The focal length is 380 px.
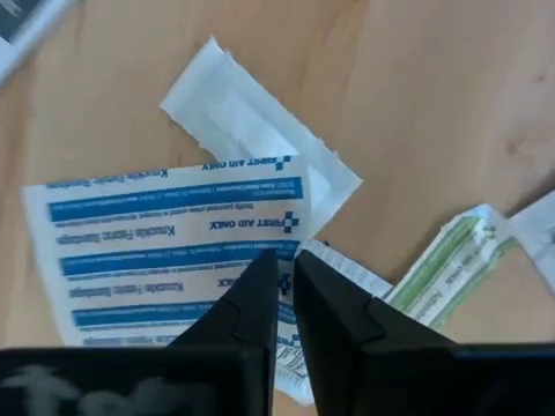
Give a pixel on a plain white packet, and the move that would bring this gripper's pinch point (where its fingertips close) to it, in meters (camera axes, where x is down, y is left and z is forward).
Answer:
(259,120), offset (-0.043, 0.010, 0.000)

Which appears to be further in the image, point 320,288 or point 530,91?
point 530,91

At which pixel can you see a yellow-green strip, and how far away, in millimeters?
(456, 260), 121 millimeters

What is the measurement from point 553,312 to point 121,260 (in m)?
0.139

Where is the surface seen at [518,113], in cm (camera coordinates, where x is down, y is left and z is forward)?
(-2.8, -7.0, 11.3)

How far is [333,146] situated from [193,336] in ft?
0.236

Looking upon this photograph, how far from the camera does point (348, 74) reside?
0.109m

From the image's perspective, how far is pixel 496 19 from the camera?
0.107 meters

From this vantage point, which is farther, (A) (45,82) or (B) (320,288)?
(A) (45,82)

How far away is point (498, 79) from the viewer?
0.363ft

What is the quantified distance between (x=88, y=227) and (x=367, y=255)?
0.087 meters

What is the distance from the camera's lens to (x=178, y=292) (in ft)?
0.391

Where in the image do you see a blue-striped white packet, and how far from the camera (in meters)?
[168,247], 0.116 meters

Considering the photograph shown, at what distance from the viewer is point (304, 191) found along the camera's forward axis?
115 mm

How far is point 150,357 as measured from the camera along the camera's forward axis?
1.35 inches

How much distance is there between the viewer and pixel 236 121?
11.0 cm

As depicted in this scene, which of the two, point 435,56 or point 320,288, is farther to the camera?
point 435,56

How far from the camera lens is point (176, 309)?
0.120m

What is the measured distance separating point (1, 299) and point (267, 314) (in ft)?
0.334

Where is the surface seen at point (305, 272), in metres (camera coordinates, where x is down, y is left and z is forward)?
(0.015, -0.007, 0.090)
